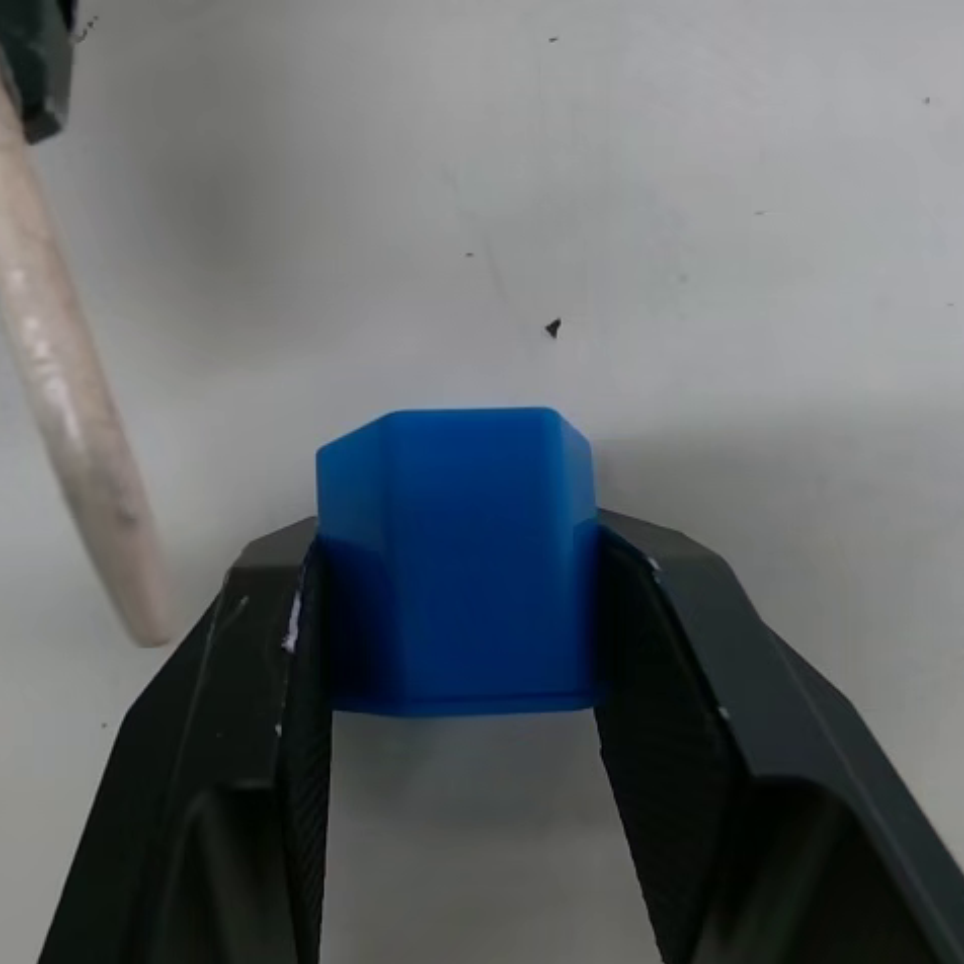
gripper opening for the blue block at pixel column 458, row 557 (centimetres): 2.8
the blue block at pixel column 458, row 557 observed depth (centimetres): 7.6
